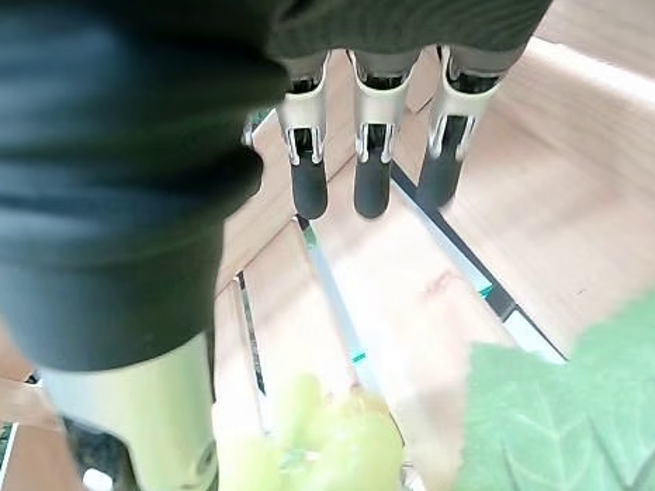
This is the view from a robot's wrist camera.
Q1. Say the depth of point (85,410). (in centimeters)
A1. 7

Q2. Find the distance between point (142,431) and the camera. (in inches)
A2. 3

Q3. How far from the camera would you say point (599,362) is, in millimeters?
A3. 149

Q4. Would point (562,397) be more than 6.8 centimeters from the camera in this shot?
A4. Yes.

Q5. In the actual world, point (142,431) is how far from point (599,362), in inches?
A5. 6

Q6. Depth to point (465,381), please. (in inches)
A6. 7

